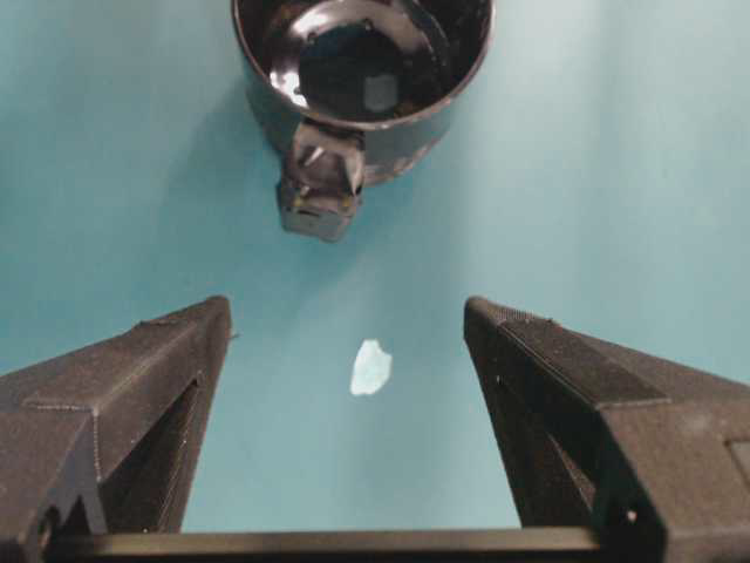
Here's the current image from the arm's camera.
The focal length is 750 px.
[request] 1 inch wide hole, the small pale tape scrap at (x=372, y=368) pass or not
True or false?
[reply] True
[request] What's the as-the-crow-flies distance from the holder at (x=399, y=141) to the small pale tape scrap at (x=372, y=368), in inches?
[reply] Around 3.1 inches
